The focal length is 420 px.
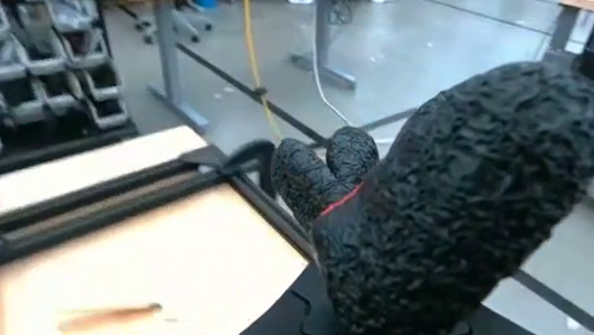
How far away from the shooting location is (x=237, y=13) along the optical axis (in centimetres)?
449.8

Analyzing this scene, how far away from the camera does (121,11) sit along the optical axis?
419.3 cm

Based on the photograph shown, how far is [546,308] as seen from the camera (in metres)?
1.49

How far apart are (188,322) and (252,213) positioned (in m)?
0.18

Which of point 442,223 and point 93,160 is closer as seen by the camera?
point 442,223

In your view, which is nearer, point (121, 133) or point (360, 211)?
point (360, 211)

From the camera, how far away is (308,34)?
12.924 ft

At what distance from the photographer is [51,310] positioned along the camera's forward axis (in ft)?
1.41

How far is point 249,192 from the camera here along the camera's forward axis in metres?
0.58

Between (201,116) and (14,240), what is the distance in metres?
2.11

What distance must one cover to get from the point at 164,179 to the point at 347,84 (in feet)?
8.65

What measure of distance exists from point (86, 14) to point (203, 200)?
5.501 feet

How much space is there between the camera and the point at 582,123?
48mm

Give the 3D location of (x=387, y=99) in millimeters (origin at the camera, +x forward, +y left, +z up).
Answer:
(2925, -635, 471)

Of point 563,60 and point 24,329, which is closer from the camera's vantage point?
point 24,329

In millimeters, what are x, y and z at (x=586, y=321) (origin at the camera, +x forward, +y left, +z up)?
(1438, -1047, -555)

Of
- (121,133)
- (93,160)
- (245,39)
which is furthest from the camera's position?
(245,39)

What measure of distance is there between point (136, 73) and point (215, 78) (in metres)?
0.55

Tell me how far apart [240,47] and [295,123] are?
139.0 cm

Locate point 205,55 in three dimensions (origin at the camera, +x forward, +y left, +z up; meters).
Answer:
(3.484, 0.745, 0.911)

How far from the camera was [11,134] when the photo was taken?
1.89 metres

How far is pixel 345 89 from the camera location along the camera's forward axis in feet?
9.98

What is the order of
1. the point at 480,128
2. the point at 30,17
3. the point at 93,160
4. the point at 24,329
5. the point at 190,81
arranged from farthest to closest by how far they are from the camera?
1. the point at 190,81
2. the point at 30,17
3. the point at 93,160
4. the point at 24,329
5. the point at 480,128
